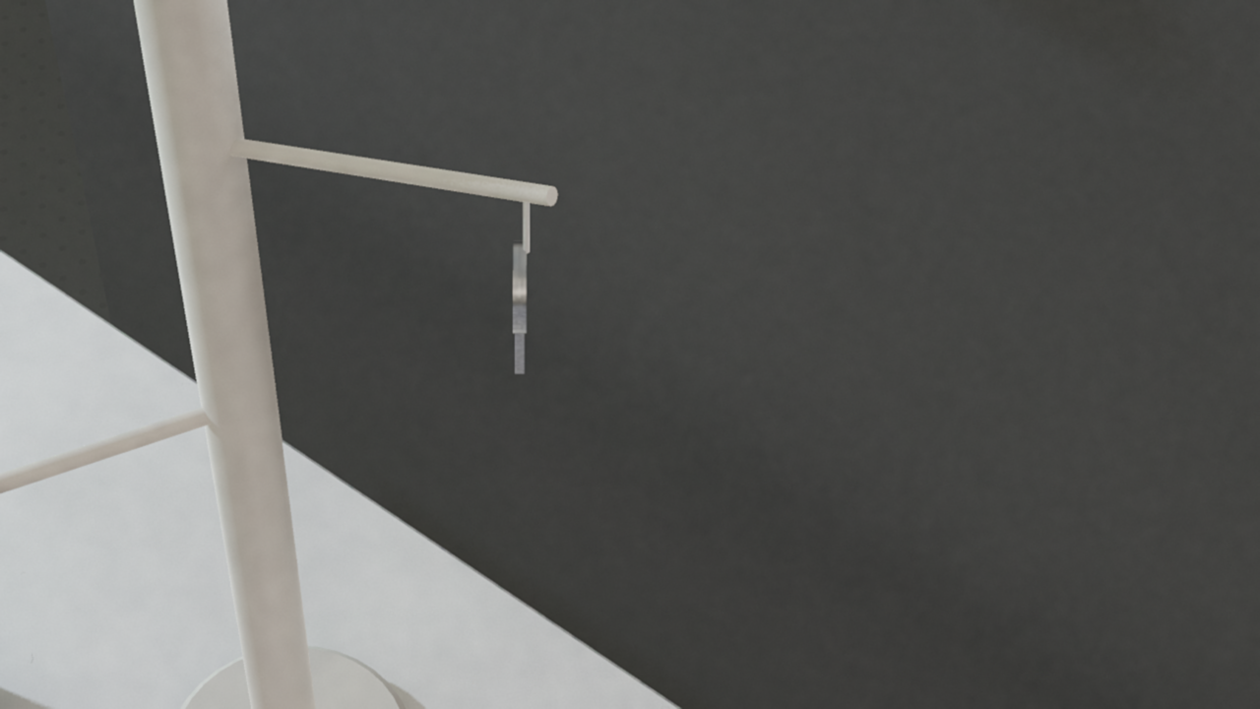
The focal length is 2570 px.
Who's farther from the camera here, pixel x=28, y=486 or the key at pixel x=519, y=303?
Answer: Farther: pixel x=28, y=486
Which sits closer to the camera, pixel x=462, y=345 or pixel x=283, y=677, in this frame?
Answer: Pixel x=283, y=677 is closer to the camera.
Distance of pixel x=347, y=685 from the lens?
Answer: Depth: 1.095 m.
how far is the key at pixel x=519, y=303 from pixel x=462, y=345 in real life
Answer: ~0.555 m
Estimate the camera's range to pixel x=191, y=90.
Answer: Looks like 0.738 m.
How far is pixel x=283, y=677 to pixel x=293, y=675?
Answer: They're about 0.005 m apart.
